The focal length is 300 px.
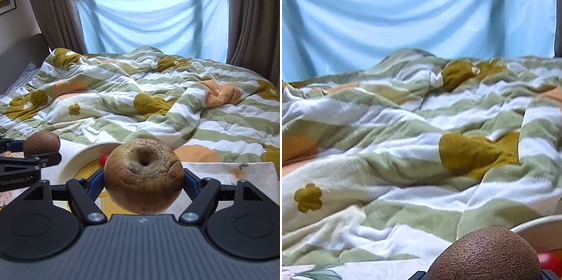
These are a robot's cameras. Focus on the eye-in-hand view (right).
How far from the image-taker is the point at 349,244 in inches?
20.82

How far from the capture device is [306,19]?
129.0 cm

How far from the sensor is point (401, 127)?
2.448 ft

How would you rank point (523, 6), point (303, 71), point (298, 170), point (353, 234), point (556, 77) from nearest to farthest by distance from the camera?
point (353, 234) < point (298, 170) < point (556, 77) < point (523, 6) < point (303, 71)

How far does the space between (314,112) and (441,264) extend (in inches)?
28.32

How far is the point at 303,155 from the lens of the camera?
754 mm

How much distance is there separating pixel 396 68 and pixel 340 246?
709mm

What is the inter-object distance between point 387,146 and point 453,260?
58.3 centimetres

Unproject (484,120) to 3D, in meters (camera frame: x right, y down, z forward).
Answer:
(0.161, -0.054, 0.781)

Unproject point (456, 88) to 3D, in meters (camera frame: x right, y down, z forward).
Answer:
(0.105, -0.169, 0.977)

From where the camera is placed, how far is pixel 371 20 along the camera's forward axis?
1.30 meters

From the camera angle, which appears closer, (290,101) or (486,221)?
(486,221)

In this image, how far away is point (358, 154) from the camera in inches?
26.06

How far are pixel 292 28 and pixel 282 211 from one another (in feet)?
3.46

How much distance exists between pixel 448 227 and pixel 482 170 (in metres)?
0.14

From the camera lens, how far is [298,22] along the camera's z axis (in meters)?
1.29

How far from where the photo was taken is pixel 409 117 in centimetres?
77.0

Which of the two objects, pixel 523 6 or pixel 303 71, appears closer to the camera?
pixel 523 6

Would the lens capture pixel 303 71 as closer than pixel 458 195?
No

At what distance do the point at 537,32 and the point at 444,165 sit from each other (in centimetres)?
100.6

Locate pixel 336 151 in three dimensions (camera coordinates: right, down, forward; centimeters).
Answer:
(-22.0, 2.3, 75.8)

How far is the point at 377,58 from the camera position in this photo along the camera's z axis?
1.40 m

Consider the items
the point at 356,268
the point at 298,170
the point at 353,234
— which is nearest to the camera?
the point at 356,268
